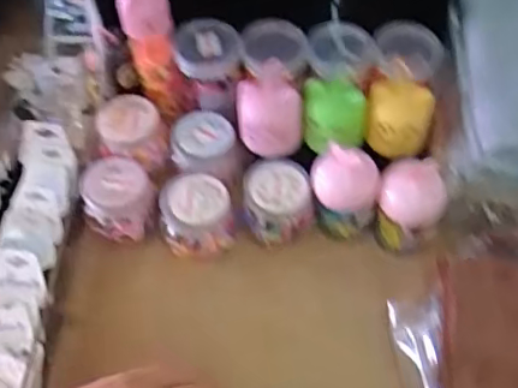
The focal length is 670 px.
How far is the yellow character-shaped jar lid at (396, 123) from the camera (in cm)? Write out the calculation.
Opposite edges: (399, 78), (399, 159)
Actual size ≈ 6.5 cm
Size in pixels = 159 - 78 = 81 px
Distance = focal length * actual size / size in pixels = 670 * 6.5 / 81 = 53.8 cm
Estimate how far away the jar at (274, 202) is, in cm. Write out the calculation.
Opposite edges: (277, 159), (277, 244)
Actual size ≈ 7.2 cm
Size in pixels = 244 - 159 = 85 px
Distance = focal length * actual size / size in pixels = 670 * 7.2 / 85 = 56.8 cm
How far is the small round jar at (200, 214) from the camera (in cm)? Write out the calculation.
Opposite edges: (196, 172), (196, 255)
Actual size ≈ 6.9 cm
Size in pixels = 255 - 172 = 83 px
Distance = focal length * actual size / size in pixels = 670 * 6.9 / 83 = 55.7 cm
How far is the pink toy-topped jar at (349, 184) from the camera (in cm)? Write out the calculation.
Opposite edges: (338, 144), (338, 238)
Actual size ≈ 7.8 cm
Size in pixels = 238 - 144 = 94 px
Distance = focal length * actual size / size in pixels = 670 * 7.8 / 94 = 55.6 cm
